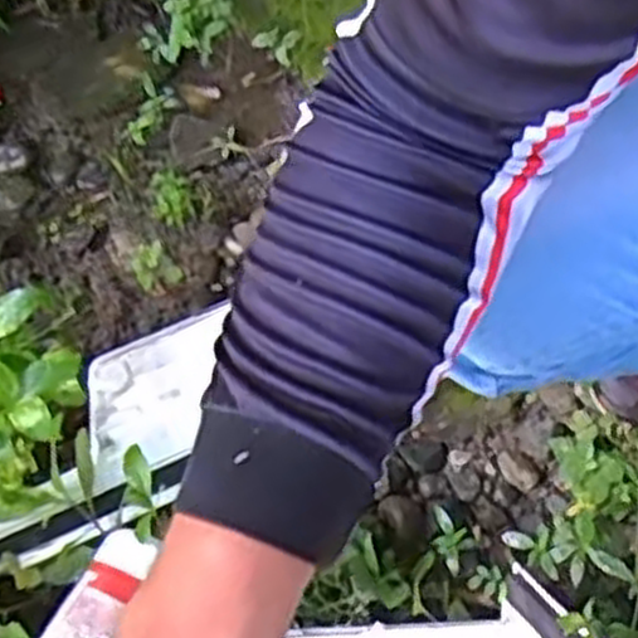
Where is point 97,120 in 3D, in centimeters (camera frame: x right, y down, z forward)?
(-23.8, -21.7, 108.7)

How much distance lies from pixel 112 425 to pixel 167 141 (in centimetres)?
34.6

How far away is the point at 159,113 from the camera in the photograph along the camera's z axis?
1056 millimetres

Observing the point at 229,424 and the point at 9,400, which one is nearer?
the point at 229,424

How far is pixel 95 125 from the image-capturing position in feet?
3.56

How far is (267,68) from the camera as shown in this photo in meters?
1.05

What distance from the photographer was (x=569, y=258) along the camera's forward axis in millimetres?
458

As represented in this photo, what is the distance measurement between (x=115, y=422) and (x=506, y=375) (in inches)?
17.18

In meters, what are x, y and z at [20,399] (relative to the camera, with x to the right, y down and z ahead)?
(-0.217, 0.058, 0.758)

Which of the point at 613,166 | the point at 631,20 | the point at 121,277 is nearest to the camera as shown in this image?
the point at 631,20

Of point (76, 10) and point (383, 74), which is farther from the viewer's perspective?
point (76, 10)

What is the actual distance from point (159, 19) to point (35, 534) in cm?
60.9

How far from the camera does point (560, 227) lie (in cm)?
45.2

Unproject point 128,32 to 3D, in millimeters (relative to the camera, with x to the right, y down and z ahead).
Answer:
(-215, -328, 1131)

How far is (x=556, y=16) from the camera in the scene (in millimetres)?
302

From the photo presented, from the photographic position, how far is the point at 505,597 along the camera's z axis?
697mm

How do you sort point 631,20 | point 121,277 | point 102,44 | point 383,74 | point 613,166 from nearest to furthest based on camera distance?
point 631,20 → point 383,74 → point 613,166 → point 121,277 → point 102,44

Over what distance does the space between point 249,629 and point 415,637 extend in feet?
1.30

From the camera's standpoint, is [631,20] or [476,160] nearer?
[631,20]

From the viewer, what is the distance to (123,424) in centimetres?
84.3

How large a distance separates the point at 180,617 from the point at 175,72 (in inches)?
32.88

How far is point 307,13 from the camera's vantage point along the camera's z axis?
1.04 m

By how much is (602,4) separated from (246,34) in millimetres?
839
